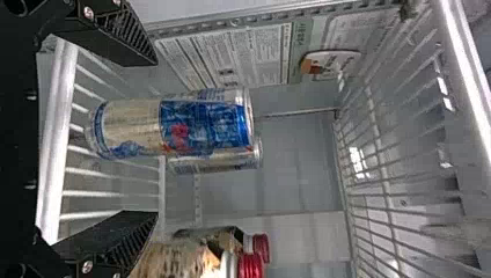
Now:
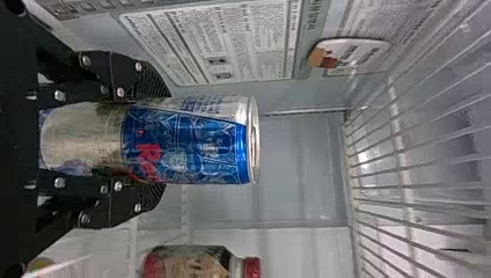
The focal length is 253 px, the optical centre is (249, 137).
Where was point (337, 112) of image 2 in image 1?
[328, 112]
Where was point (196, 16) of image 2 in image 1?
[212, 40]
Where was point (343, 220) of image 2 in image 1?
[339, 207]
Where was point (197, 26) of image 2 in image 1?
[213, 46]
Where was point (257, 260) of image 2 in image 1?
[265, 236]
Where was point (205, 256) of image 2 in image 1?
[221, 233]
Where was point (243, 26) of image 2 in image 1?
[248, 45]
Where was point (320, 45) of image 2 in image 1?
[307, 57]
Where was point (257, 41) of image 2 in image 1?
[259, 55]
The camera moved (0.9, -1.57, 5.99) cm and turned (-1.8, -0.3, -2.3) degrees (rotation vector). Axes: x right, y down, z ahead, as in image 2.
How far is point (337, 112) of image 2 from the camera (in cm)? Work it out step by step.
In image 1: (328, 112)
Lens distortion: small
With the camera's turn undone = (328, 112) rotated by (1.8, 0.3, 2.3) degrees = (331, 107)
Disparity in x = 331 − 337 = -6 px, too small to triangulate
Estimated depth ≈ 43.2 cm
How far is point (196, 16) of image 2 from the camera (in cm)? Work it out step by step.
In image 1: (212, 40)
Lens distortion: small
With the camera's turn undone = (212, 40) rotated by (1.8, 0.3, 2.3) degrees = (217, 29)
Disparity in x = 217 − 196 = 21 px
Pixels from centre = 217 − 249 = -32 px
Depth = (focal length × move right − pixels from centre × move ahead) ÷ disparity = (253 × 0.9 − (-32) × 5.99) ÷ 21 = (227.7 − (-191.68)) ÷ 21 = 419.38 ÷ 21 = 20.0 cm
